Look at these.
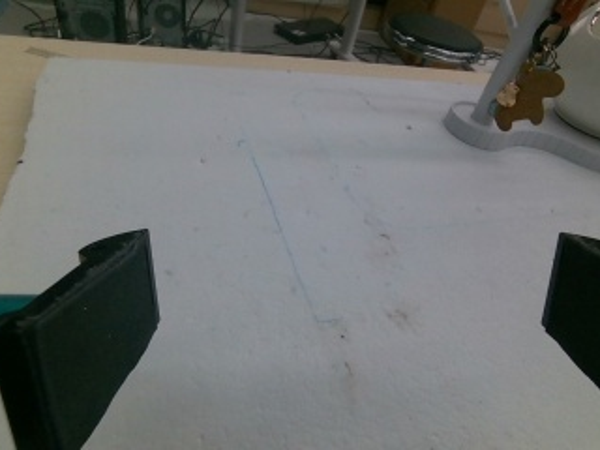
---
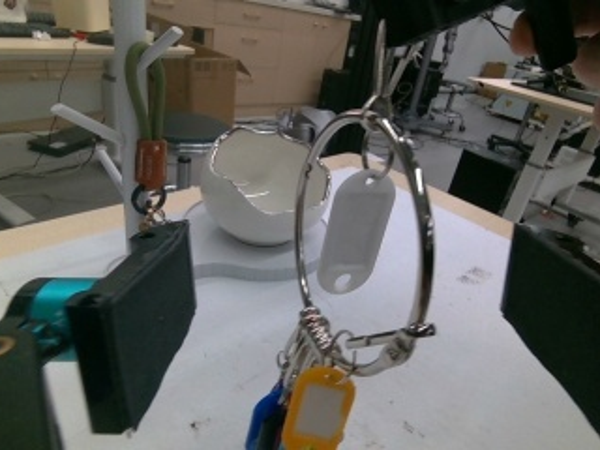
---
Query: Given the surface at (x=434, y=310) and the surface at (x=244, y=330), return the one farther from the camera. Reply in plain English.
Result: The surface at (x=434, y=310), it's more distant.
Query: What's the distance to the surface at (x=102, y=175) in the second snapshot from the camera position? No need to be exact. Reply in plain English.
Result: I'd say 77 inches.
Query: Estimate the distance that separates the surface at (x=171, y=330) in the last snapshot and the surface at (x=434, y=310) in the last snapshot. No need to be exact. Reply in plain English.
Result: Straight line: 14 inches.
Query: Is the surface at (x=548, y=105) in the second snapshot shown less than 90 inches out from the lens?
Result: Yes.
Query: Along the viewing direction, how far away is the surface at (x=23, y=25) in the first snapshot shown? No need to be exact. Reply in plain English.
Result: It's 69 inches away.
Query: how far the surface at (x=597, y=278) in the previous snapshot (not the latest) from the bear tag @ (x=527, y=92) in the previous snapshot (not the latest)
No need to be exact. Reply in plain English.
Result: That's roughly 11 inches.
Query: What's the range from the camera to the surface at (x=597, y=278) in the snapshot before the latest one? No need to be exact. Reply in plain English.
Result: Depth: 3 inches.
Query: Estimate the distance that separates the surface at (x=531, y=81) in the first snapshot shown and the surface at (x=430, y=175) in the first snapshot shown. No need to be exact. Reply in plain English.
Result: Roughly 4 inches in a straight line.
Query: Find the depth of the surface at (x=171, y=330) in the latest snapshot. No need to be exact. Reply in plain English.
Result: About 3 inches.
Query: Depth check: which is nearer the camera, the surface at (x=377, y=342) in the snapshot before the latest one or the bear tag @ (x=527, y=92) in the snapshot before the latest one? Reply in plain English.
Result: It looks like the surface at (x=377, y=342) in the snapshot before the latest one is nearer.
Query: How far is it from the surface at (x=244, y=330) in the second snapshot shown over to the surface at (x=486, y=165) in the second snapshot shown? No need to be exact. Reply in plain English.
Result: Best guess: 77 inches.
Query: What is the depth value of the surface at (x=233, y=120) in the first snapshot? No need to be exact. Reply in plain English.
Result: I'd say 12 inches.
